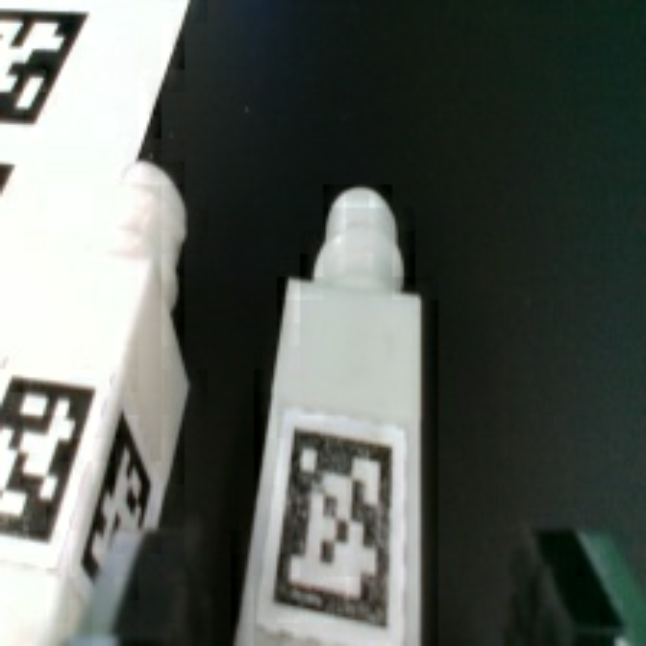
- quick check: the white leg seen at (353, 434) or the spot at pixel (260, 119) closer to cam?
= white leg seen at (353, 434)
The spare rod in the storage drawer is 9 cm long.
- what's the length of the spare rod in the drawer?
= 9 cm
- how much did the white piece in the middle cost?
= Can't tell from the photo.
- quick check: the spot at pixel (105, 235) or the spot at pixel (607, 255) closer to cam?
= spot at pixel (105, 235)
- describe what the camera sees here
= Two white block-like pieces with rounded knobs on their ends and black and white markers on their sides sit on a dark surface, with a white marked surface at the upper left and blurry gripper fingers along the bottom.
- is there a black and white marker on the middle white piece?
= Yes, there's a black and white marker stuck on it.
